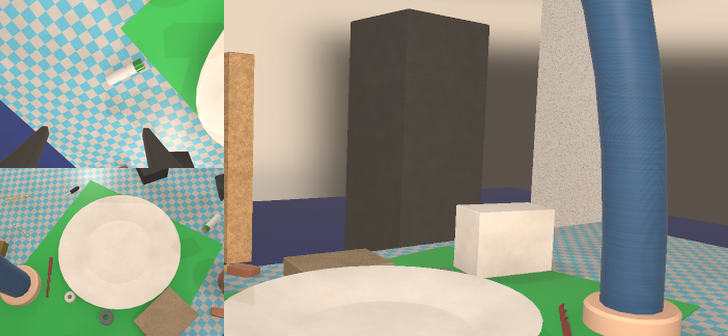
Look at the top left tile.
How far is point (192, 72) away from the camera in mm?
222

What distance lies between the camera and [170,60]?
8.45 inches

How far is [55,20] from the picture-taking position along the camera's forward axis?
198 millimetres

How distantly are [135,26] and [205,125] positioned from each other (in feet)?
0.532

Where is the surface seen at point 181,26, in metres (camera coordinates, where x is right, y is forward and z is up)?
(0.079, 0.194, 0.064)

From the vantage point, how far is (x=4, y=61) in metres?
0.227

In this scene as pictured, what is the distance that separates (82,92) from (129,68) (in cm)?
7.9

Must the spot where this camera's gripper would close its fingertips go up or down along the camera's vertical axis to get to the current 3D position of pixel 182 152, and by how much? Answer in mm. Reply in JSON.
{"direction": "down", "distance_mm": 83}

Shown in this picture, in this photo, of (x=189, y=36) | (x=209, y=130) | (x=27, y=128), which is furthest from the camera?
(x=27, y=128)

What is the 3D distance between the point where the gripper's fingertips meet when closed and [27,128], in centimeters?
118.9

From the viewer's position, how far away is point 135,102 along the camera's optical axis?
250mm

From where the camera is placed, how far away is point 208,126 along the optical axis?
0.236m

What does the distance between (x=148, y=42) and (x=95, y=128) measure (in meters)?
0.160

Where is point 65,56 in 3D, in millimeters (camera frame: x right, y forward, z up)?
(-59, 220, 35)

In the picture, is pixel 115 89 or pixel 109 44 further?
pixel 115 89

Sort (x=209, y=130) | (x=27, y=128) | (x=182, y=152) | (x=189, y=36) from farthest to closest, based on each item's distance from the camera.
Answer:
(x=27, y=128) > (x=182, y=152) > (x=209, y=130) > (x=189, y=36)

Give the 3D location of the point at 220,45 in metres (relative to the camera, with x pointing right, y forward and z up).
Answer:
(0.113, 0.181, 0.040)

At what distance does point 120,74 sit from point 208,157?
230 millimetres

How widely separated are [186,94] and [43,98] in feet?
0.673

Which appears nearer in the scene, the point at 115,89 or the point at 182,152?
the point at 115,89

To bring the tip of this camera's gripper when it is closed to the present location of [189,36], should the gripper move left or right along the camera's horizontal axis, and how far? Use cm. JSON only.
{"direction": "right", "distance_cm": 10.1}

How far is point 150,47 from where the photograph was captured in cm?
20.8

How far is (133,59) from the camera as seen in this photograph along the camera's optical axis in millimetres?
218

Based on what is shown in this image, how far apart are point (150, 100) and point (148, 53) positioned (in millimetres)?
72

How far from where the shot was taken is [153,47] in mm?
208

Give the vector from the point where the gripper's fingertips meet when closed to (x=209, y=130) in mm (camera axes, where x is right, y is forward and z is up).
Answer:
(147, 109, -29)

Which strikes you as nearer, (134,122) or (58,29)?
(58,29)
